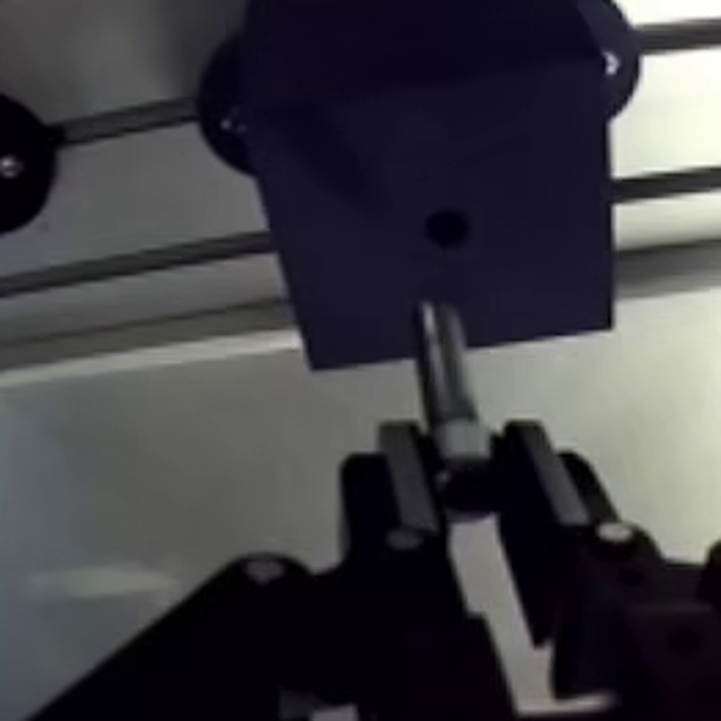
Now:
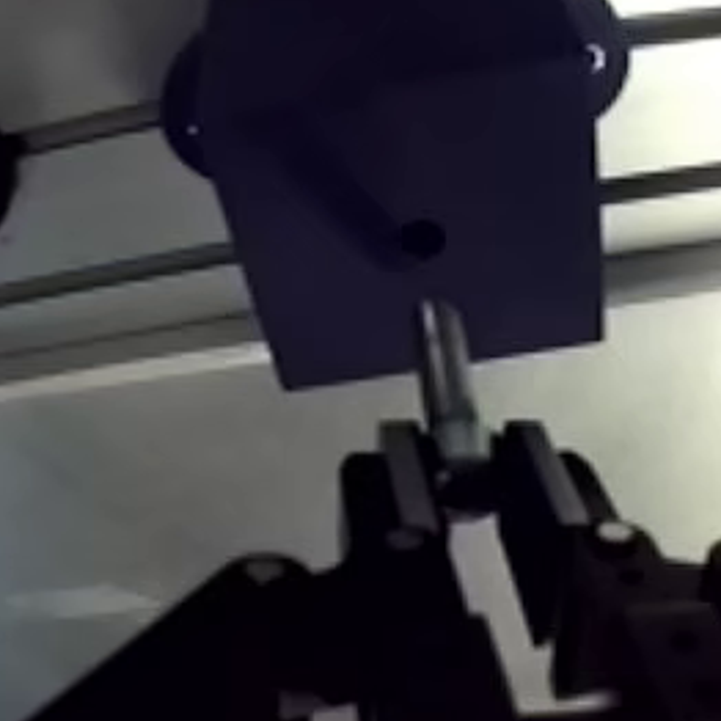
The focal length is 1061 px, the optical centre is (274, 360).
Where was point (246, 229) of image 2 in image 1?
[282, 220]
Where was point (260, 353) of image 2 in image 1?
[291, 338]
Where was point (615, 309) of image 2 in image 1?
[623, 303]
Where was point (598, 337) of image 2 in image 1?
[608, 327]
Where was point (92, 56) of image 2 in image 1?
[132, 53]
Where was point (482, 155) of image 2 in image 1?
[505, 153]
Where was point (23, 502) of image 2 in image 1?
[48, 482]
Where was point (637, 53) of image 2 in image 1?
[648, 60]
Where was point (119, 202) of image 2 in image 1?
[153, 193]
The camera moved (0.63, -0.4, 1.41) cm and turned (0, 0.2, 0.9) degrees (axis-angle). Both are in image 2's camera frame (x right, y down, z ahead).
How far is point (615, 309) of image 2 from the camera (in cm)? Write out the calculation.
Match in image 1: (623, 303)
Lens distortion: too large to triangulate
Estimated depth ≈ 30.1 cm
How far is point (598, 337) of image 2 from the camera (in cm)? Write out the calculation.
Match in image 1: (608, 327)
Lens distortion: too large to triangulate
Estimated depth ≈ 22.8 cm
